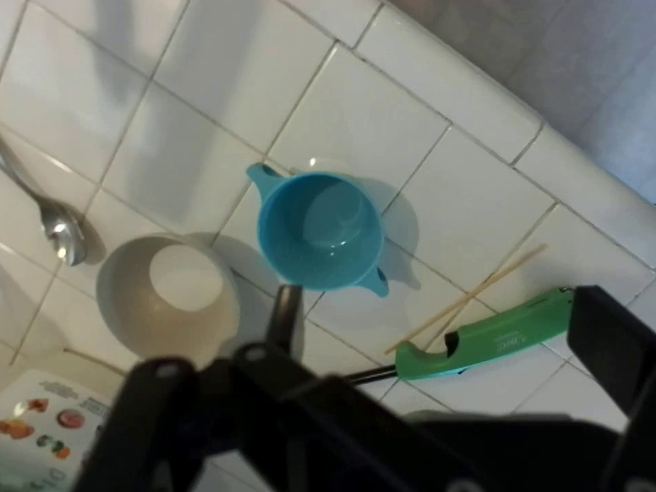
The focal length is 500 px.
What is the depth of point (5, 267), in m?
0.494
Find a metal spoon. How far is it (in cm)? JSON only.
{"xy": [7, 156], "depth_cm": 45.0}
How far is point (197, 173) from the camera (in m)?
0.438
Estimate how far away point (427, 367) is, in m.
0.466
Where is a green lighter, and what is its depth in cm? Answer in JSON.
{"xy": [506, 335], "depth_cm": 44.3}
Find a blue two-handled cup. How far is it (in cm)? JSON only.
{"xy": [322, 232], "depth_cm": 44.2}
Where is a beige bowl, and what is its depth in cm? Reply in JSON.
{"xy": [168, 294], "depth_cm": 48.2}
